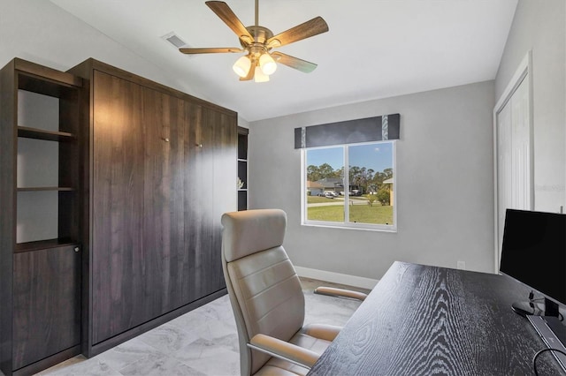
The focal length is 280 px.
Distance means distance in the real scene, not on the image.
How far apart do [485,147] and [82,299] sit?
4012 millimetres

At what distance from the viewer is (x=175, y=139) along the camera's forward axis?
2844 mm

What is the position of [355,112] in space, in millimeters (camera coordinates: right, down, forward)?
(961, -996, 3693)

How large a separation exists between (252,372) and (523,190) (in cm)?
213

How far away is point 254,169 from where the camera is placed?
15.0 feet

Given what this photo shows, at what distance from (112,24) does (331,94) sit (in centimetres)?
244

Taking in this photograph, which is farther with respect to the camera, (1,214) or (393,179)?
(393,179)

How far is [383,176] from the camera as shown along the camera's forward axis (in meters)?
3.61

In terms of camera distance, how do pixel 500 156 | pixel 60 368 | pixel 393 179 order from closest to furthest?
1. pixel 60 368
2. pixel 500 156
3. pixel 393 179

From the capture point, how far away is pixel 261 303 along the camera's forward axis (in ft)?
4.54

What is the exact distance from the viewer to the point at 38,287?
6.70ft

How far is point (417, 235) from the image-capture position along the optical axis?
331 cm

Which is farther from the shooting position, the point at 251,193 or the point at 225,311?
the point at 251,193

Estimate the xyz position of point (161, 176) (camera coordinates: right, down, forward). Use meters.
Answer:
(-1.17, -0.12, 2.71)

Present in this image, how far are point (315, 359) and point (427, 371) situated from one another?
1.32 ft

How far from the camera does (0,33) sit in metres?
2.23

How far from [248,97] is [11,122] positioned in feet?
8.26

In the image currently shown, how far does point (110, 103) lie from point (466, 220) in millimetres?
3656

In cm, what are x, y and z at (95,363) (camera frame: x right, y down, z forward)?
(-142, 133, 212)

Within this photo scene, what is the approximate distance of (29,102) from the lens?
2350 millimetres

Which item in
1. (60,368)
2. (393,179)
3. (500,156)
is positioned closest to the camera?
(60,368)

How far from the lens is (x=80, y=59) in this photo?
2.71m
